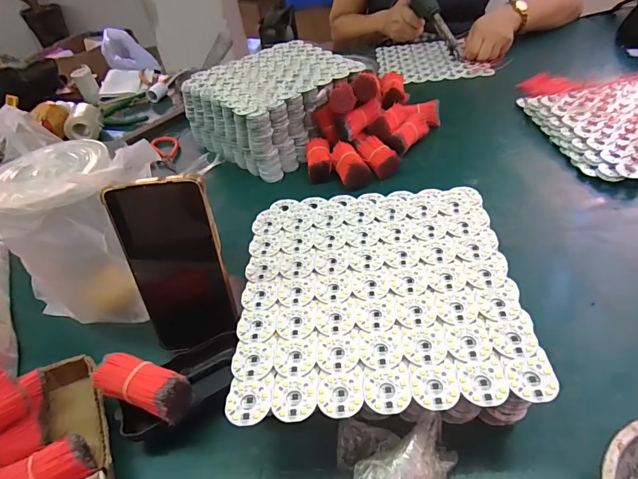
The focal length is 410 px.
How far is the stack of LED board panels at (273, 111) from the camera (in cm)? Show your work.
Edges: (304, 41), (227, 161)
Physical size ≈ 23.0 cm
Size in the image = √((304 - 227)² + (161 - 41)²) = 143 px
Distance from the camera = focal length × physical size / size in the image = 410 × 23.0 / 143 = 65.9 cm
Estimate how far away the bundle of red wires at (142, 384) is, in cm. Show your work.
Edges: (98, 365), (189, 407)
Physical size ≈ 7.7 cm
Size in the image = √((189 - 98)² + (407 - 365)²) = 100 px
Distance from the camera = focal length × physical size / size in the image = 410 × 7.7 / 100 = 31.6 cm
